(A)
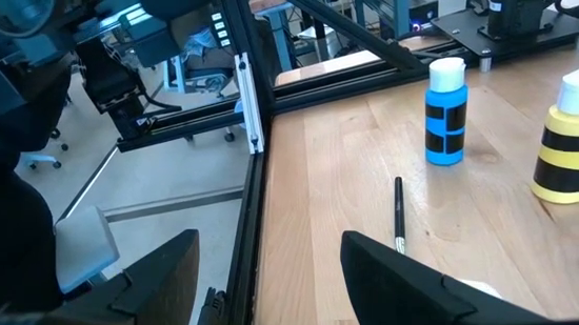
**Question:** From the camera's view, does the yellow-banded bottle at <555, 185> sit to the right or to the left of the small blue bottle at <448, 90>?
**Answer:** Right.

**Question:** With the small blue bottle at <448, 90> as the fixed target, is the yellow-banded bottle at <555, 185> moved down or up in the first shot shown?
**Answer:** Up.

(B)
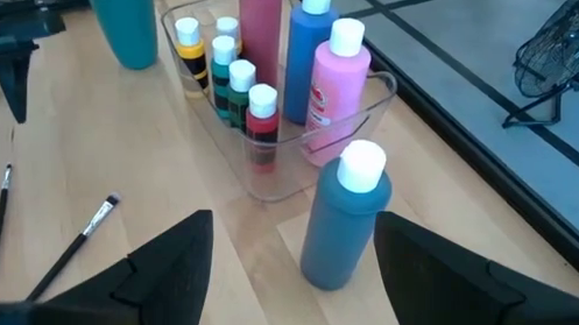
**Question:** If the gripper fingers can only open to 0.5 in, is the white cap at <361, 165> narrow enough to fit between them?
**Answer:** No.

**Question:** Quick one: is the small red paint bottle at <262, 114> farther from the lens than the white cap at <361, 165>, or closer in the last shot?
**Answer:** Farther.

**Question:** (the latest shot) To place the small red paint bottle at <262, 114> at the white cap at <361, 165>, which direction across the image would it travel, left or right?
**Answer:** Right.

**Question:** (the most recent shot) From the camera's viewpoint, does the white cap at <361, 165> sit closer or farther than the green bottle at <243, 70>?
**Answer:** Closer.

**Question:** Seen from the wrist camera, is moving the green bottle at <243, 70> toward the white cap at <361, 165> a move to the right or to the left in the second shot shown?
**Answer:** Right.

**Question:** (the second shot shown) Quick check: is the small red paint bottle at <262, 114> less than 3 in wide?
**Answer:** Yes.

